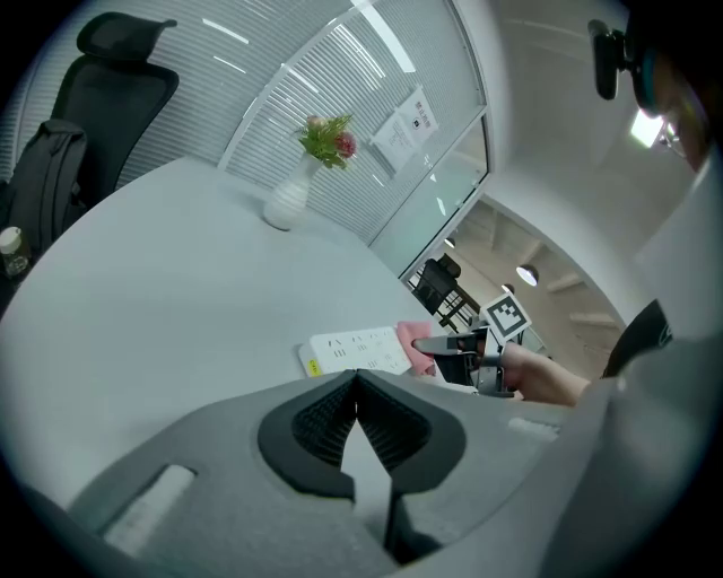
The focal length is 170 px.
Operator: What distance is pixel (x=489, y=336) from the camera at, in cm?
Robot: 21.0 cm
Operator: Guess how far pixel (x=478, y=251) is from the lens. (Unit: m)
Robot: 3.925 m
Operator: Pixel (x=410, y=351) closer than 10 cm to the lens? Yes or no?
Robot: No
